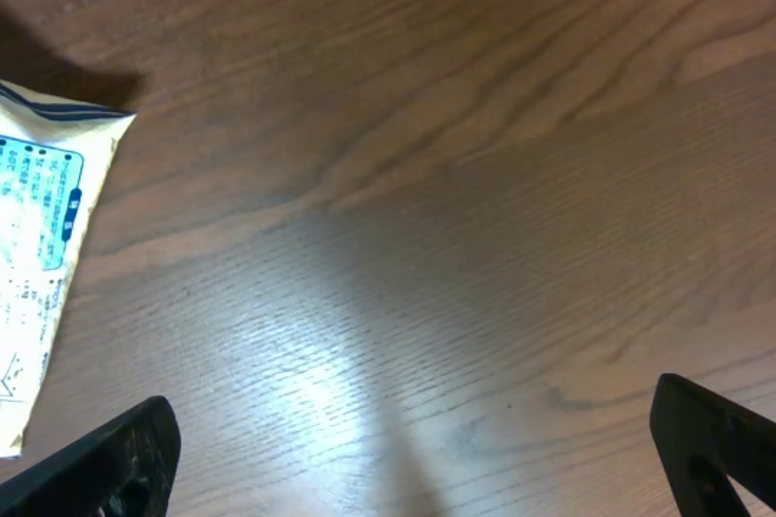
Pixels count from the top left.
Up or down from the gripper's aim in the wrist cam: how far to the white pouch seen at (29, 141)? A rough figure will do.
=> Around 3 centimetres up, I think.
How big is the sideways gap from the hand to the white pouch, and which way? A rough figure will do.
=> It comes to 16 centimetres left.
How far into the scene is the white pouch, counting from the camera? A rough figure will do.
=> The white pouch sits about 20 centimetres away.
